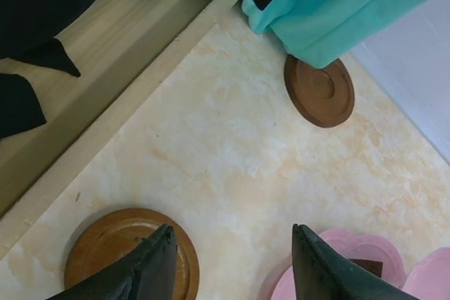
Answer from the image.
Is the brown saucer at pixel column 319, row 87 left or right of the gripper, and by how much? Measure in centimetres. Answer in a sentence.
To line the gripper up with the brown saucer at pixel column 319, row 87, it needs to move 10.6 centimetres right.
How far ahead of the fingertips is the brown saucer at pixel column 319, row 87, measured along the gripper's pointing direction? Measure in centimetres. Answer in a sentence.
The forward offset of the brown saucer at pixel column 319, row 87 from the gripper's fingertips along the gripper's pointing direction is 32.5 centimetres.
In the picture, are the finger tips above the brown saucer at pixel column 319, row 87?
No.
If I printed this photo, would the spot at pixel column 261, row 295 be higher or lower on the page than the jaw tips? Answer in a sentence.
In the photo, the spot at pixel column 261, row 295 appears lower than the jaw tips.
